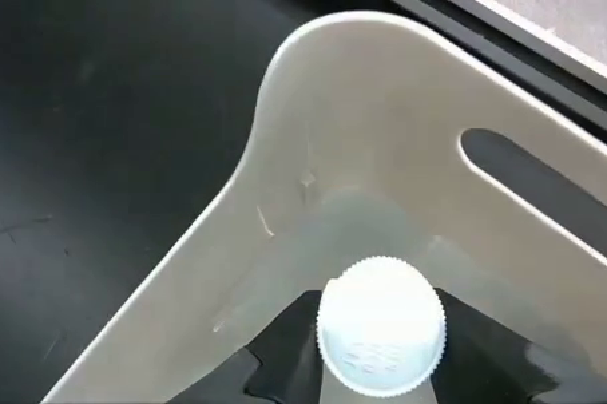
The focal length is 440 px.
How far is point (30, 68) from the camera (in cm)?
17.7
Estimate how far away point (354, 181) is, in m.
0.156
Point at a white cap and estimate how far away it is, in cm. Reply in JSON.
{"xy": [383, 323], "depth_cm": 9.1}
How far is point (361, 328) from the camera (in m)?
0.091
